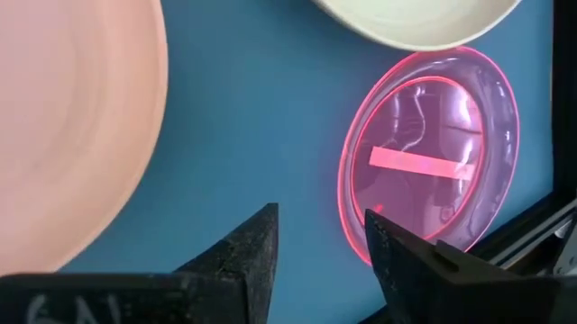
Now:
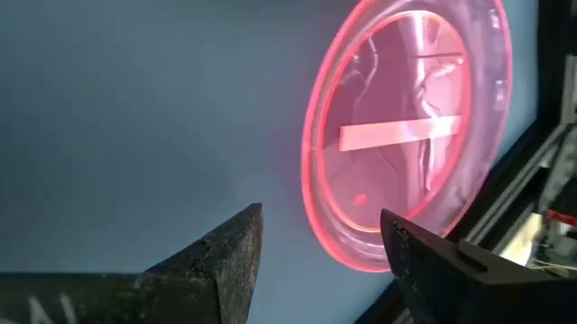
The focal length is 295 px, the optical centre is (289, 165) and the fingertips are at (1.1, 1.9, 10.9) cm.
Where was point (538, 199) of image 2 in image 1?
[552, 268]
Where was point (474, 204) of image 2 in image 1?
[482, 245]
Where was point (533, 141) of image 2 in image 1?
[548, 209]
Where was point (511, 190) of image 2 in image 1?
[521, 246]
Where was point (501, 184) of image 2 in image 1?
[513, 236]
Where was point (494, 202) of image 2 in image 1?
[503, 251]
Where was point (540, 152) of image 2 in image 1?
[554, 219]
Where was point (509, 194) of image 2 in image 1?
[519, 249]
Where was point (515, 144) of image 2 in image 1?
[530, 208]
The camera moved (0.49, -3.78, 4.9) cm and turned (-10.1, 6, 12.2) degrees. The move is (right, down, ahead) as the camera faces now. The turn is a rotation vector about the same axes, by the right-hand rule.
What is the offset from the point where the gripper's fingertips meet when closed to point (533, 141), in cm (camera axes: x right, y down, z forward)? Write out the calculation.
Same point in image 1: (548, 209)
Lens distortion: small
Without the rotation = (548, 209) rotated by (10.1, -6, -12.2) degrees = (497, 107)
Shift in x = 497 - 533 = -36 px
Pixels from centre = 497 - 289 = 208 px
Depth = (focal length * move right - pixels from centre * move ahead) / shift = (295 * 0.49 - 208 * 4.9) / (-36) = (144.55 - 1019.2) / (-36) = -874.65 / (-36) = 24.3 cm
Right of the camera ≈ 20.4 cm
Down from the camera ≈ -2.0 cm
From the fingertips = (right, down, depth) - fingertips = (20.4, -2.0, 24.3) - (1.1, 1.9, 10.9) = (19.3, -3.9, 13.4) cm
Would the fingertips close on that exact spot? no
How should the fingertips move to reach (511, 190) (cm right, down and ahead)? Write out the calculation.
Same point in image 1: (521, 246)
Lens distortion: small
Without the rotation = (521, 246) rotated by (10.1, -6, -12.2) degrees = (477, 146)
Shift in y = 146 - 190 = -44 px
Pixels from centre = 146 - 165 = -19 px
Depth = (focal length * move down - pixels from centre * move ahead) / shift = (295 * (-3.78) - (-19) * 4.9) / (-44) = (-1115.1 - (-93.1)) / (-44) = -1022 / (-44) = 23.2 cm
Right of the camera ≈ 17.7 cm
Down from the camera ≈ 2.0 cm
From the fingertips = (right, down, depth) - fingertips = (17.7, 2.0, 23.2) - (1.1, 1.9, 10.9) = (16.6, 0.1, 12.3) cm
Would the fingertips close on that exact spot? no
